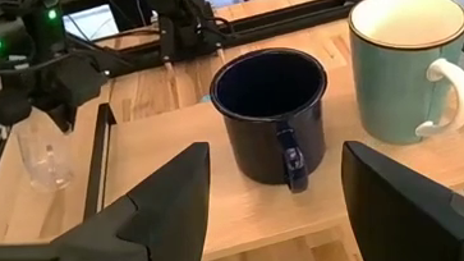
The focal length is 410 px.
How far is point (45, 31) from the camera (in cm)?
49.6
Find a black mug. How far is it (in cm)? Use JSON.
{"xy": [269, 85], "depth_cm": 41.1}
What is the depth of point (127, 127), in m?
0.488
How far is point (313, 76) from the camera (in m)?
0.371
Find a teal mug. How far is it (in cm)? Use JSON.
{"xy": [408, 23], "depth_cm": 34.2}
